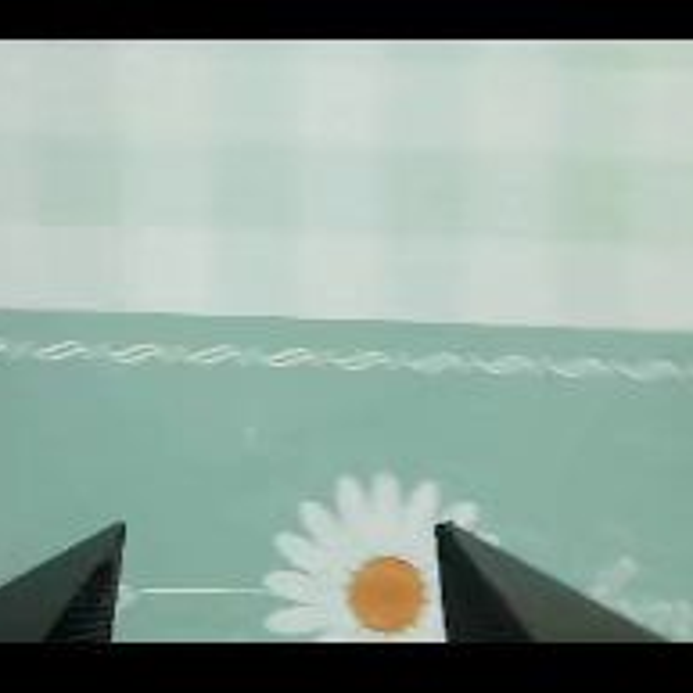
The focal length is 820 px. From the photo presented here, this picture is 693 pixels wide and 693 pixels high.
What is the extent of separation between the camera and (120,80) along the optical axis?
1.243ft

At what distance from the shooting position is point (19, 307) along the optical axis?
0.375m

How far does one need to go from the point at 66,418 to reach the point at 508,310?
221 mm

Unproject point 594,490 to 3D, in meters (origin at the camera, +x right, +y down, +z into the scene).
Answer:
(0.125, 0.073, 0.426)

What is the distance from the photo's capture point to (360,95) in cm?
39.8

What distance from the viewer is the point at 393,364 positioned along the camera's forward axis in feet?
1.333

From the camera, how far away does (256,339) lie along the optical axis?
1.295ft

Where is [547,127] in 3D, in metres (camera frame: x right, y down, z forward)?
(0.096, -0.105, 0.413)

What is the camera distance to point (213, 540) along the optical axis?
39.4 centimetres

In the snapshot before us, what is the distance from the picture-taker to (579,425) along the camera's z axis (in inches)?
16.66

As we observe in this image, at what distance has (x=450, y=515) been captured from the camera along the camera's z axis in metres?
0.414

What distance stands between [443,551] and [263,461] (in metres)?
0.218

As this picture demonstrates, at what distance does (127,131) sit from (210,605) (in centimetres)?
23.0

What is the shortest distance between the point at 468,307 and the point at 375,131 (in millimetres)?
96

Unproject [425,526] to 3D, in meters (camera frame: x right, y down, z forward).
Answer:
(0.039, 0.090, 0.412)

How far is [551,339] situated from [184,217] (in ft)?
0.620

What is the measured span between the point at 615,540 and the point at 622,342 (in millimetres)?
100

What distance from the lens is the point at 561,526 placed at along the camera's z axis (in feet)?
1.391
